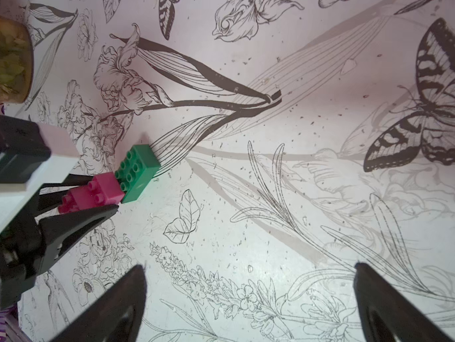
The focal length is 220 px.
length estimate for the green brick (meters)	0.054
